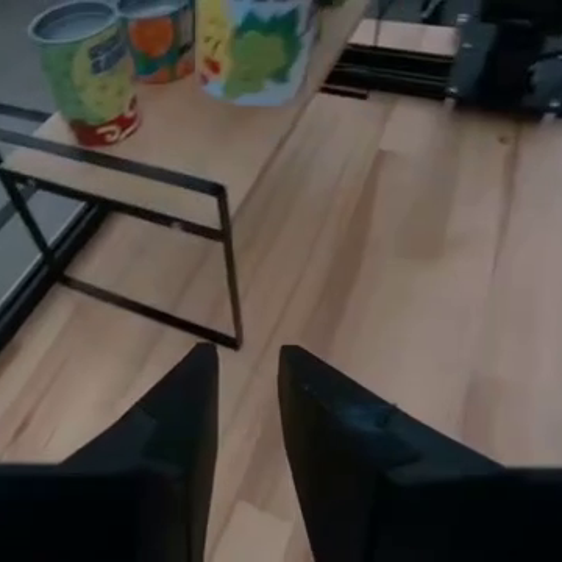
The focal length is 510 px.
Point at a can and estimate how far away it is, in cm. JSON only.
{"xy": [74, 30], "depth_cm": 35.2}
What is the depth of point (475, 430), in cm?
37.8
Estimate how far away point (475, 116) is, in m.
0.604
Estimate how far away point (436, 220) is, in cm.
50.8
